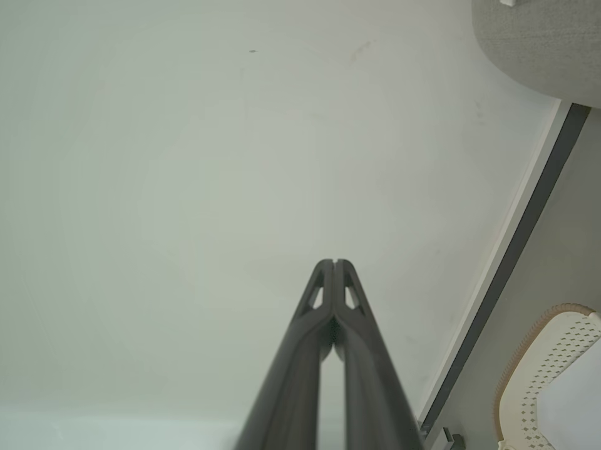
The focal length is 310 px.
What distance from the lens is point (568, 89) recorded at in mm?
262

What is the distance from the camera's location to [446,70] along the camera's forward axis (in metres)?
0.49

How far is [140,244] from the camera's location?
0.67 m

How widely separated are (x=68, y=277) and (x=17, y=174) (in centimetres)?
23.3

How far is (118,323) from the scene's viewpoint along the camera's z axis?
2.543ft

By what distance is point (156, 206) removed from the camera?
2.066 ft

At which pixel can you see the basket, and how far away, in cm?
[539,349], 42.2 cm

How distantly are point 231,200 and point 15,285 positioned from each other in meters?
0.54

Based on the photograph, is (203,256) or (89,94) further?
(203,256)

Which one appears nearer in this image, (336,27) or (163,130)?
(336,27)

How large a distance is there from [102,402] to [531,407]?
3.655ft

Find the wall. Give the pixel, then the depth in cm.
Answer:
(189, 157), 58.3 cm

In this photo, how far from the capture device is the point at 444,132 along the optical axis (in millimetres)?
539

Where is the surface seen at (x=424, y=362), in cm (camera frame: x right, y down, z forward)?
(35.6, 40.1, 82.8)

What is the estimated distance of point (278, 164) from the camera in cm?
58.0

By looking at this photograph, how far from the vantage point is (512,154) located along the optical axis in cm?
55.0

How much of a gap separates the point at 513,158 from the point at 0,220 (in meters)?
1.01

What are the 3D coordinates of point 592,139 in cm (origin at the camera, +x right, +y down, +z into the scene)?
(52.2, -15.9, 49.0)

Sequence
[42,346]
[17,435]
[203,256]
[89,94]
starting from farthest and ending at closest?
[17,435] → [42,346] → [203,256] → [89,94]
